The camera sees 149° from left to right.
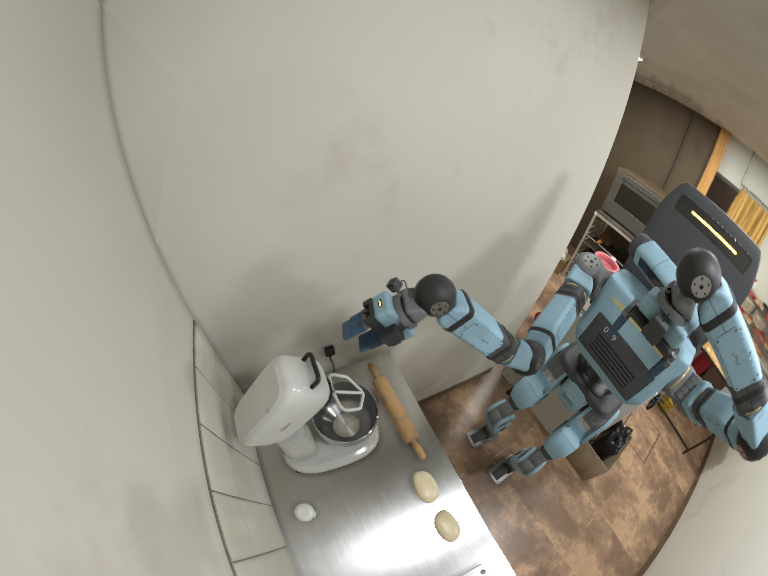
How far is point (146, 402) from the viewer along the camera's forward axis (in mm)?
312

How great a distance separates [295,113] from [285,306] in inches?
19.92

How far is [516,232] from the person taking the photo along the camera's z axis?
998 millimetres

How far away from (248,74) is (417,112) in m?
0.35

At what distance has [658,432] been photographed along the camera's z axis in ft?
5.45

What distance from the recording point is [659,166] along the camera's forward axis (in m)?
2.08

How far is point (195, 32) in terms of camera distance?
0.874 feet

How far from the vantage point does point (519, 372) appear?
69.2cm

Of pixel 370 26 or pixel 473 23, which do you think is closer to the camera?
pixel 370 26

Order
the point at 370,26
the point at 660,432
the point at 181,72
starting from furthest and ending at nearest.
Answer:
the point at 660,432
the point at 370,26
the point at 181,72

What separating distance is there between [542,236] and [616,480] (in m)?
2.13

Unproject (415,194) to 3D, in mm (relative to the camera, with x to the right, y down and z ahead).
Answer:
(78, -233, 700)

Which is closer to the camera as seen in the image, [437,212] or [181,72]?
[181,72]

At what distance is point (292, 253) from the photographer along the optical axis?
2.199ft

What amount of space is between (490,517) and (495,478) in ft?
0.90

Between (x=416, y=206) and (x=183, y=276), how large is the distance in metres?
0.60

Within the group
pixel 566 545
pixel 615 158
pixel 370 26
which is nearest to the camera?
pixel 370 26

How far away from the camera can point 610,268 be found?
5.086 ft

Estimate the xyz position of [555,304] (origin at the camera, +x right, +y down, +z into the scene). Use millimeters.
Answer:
(510, 49, 767)

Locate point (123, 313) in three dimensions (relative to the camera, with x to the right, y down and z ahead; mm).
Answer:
(-391, 38, 315)

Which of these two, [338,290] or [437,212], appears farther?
[338,290]

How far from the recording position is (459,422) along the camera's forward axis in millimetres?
1858

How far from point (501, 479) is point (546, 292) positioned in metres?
2.09
